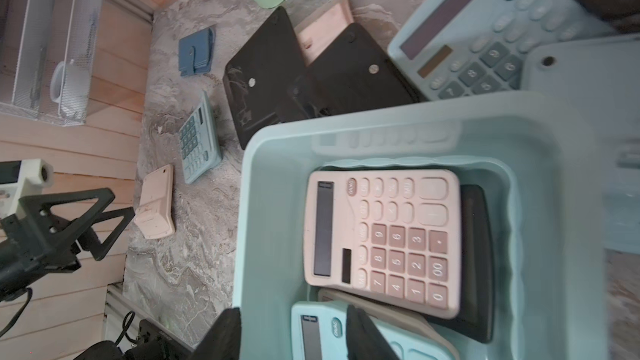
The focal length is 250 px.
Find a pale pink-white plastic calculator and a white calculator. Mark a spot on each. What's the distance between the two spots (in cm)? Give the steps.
Pale pink-white plastic calculator: pixel (382, 249), depth: about 24.8 cm
White calculator: pixel (493, 12), depth: about 23.4 cm
Difference in the image plane: about 22.9 cm
Depth difference = 24.8 - 23.4 = 1.4 cm
Total distance = sqrt(difference in the image plane^2 + depth difference^2) = sqrt(22.9^2 + 1.4^2) = 22.9 cm
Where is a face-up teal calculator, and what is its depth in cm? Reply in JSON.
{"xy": [197, 134], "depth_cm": 49.9}
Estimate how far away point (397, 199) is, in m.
0.246
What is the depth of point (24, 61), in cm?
51.4
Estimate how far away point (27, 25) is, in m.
0.511
